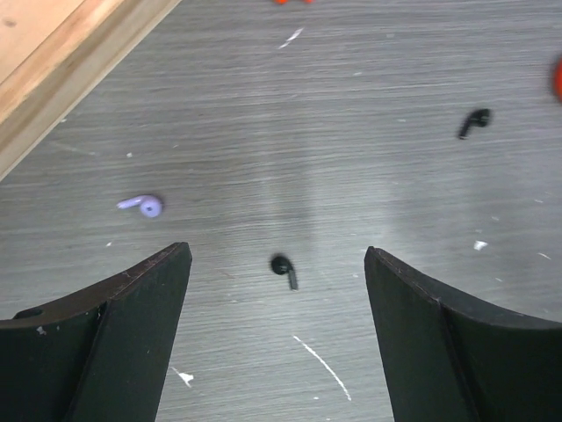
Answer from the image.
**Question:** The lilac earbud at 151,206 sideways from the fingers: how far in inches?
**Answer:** left by 3.9

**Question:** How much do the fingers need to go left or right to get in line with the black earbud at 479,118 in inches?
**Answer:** right by 6.6

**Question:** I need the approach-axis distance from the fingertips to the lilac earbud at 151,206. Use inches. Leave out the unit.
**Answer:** 3.5

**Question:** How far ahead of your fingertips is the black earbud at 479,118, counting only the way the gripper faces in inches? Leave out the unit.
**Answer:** 6.4

